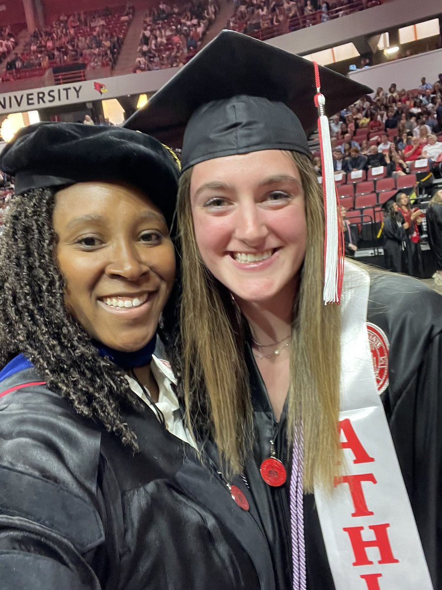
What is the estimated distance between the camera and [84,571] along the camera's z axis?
73 cm

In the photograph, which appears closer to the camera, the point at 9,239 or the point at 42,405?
the point at 42,405

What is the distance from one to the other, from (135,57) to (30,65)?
11.6 feet

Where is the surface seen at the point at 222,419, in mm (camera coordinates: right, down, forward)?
(3, 353, 1240)

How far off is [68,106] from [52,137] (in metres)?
13.7

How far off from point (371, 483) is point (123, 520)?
0.65 meters

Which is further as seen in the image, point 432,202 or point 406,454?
point 432,202

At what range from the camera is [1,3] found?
1366 cm

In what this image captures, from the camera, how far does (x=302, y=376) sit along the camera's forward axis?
1.19m

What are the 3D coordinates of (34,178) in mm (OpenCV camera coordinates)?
(-461, -289, 1081)

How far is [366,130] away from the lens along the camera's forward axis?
1045 centimetres

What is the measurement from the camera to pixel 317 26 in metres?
10.7

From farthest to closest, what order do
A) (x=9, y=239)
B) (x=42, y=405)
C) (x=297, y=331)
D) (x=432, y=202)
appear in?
(x=432, y=202) → (x=297, y=331) → (x=9, y=239) → (x=42, y=405)

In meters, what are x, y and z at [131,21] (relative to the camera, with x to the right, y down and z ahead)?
(-2.91, -8.88, 14.20)

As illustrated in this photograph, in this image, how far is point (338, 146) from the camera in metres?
10.4

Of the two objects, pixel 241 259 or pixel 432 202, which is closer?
pixel 241 259

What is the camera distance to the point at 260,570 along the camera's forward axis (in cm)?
105

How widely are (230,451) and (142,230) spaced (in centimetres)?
64

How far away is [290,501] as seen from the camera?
46.6 inches

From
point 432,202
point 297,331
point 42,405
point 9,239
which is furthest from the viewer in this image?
point 432,202

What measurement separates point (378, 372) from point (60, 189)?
3.02ft

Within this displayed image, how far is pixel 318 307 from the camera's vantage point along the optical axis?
3.93ft

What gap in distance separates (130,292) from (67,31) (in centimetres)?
1681
